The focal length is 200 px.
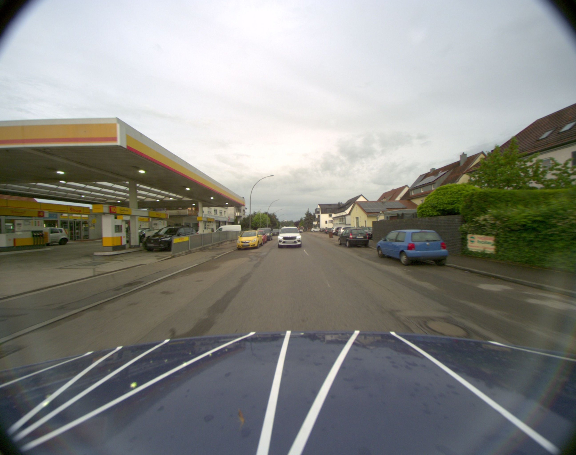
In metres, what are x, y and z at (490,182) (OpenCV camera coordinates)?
(16.60, -3.85, 16.68)

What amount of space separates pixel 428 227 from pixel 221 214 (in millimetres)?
43795

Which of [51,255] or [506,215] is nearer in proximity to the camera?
[506,215]

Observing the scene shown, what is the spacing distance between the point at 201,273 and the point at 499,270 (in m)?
11.0

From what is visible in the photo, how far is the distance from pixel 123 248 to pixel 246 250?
7.83 metres

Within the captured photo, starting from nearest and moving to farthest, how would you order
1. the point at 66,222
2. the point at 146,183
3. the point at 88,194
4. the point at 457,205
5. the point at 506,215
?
1. the point at 506,215
2. the point at 457,205
3. the point at 146,183
4. the point at 88,194
5. the point at 66,222

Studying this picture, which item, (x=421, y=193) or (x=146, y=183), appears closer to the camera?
(x=146, y=183)

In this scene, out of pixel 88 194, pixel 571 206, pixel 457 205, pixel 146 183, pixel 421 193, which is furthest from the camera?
pixel 421 193

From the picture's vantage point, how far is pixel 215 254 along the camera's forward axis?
44.8 ft

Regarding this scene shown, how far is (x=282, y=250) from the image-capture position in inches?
597

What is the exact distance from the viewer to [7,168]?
422 inches

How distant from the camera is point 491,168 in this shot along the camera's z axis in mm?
15917

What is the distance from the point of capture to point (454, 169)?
33534 mm

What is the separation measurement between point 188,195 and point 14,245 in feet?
37.8

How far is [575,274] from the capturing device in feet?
18.7

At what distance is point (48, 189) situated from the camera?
16795 millimetres

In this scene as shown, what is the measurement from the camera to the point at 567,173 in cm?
1549

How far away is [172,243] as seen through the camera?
11323 millimetres

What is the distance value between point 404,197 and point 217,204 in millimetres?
37474

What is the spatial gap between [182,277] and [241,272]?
2156mm

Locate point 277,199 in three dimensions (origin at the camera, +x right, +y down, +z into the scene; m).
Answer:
(-3.22, -8.58, 57.90)

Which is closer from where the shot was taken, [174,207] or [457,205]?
[457,205]

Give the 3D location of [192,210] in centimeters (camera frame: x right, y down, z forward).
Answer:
(-1626, -323, 3388)
